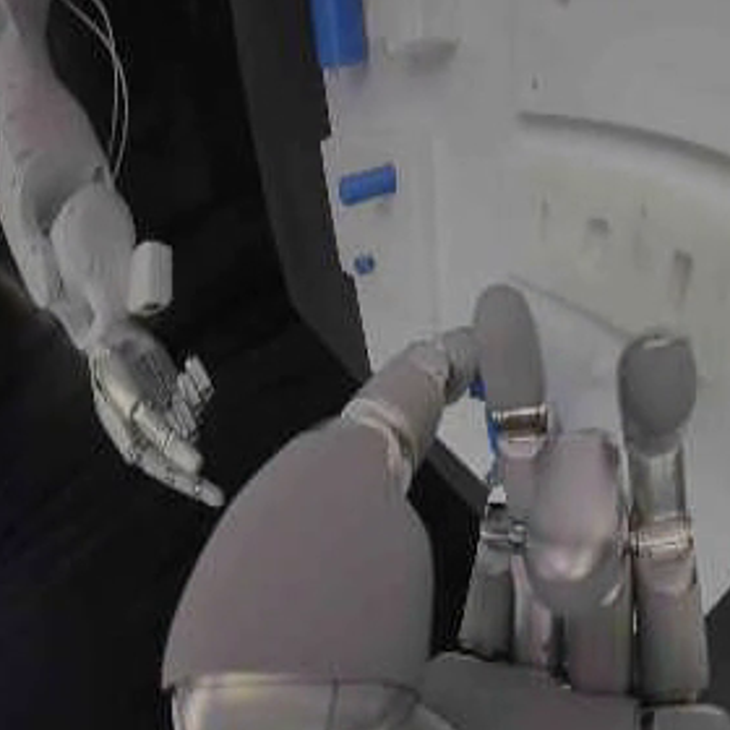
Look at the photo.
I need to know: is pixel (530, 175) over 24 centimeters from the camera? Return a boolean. False
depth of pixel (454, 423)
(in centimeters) 29.6 centimeters.
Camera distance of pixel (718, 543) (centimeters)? 10.4 centimeters.
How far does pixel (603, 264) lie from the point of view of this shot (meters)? 0.124 meters.
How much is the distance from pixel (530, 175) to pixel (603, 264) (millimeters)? 48 millimeters.
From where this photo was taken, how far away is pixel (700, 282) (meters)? 0.089 meters.
